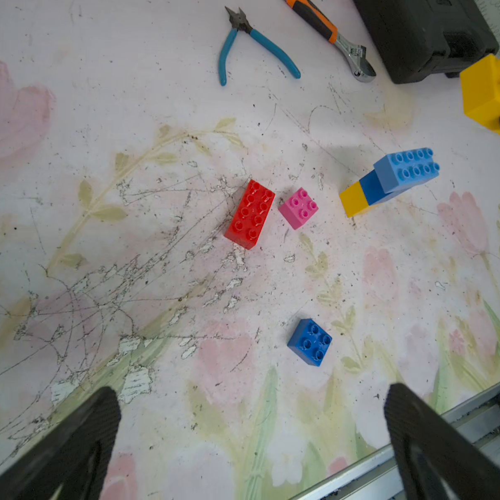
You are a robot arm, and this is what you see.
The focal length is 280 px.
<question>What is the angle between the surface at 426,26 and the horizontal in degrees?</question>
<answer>1</answer>
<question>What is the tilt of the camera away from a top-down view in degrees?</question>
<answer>25</answer>
